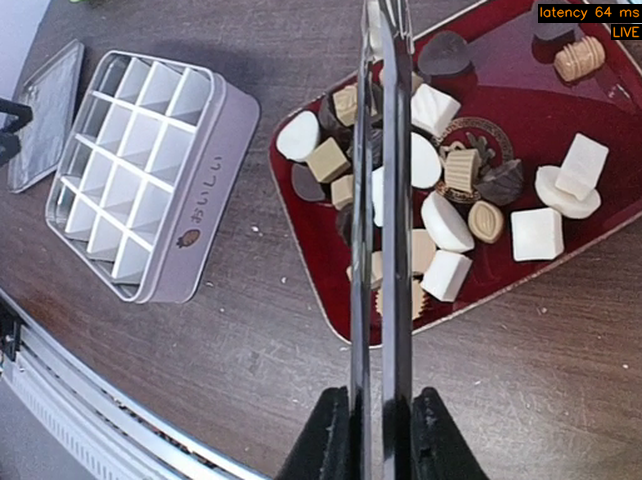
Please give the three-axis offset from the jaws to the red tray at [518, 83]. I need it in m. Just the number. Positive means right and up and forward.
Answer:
[0.091, 0.040, 0.198]
